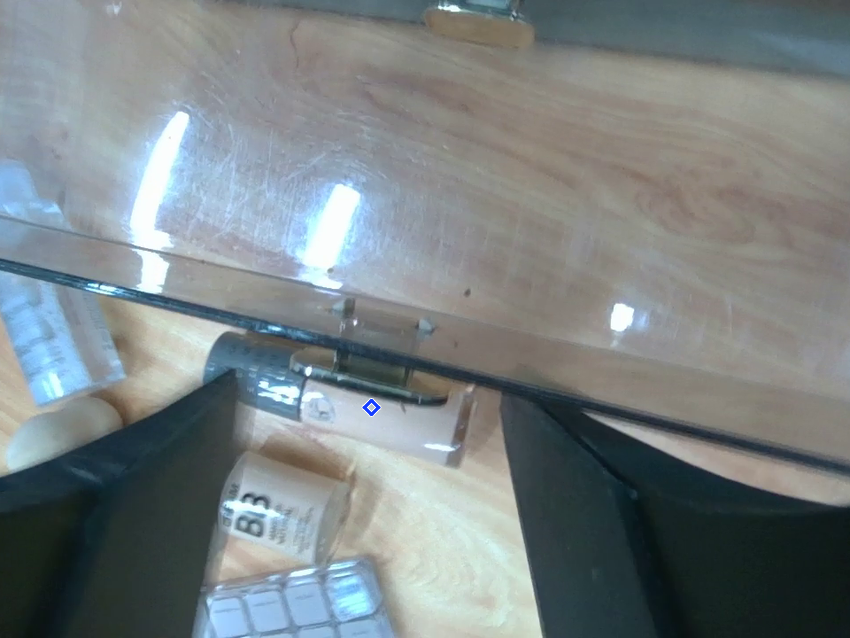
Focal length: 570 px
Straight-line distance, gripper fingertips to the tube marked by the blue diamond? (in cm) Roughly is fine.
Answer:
about 9 centimetres
